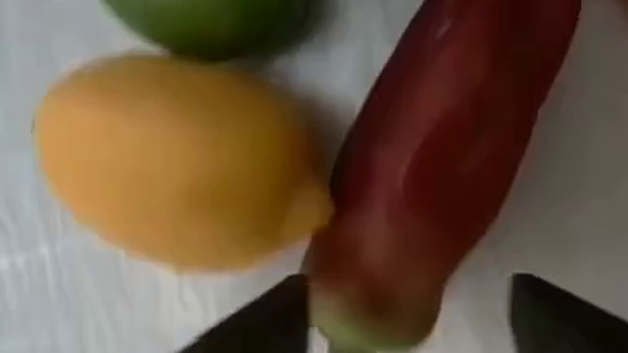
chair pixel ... Not in view.
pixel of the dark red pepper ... (446, 142)
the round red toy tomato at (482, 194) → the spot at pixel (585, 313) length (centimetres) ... No round red toy tomato in view.
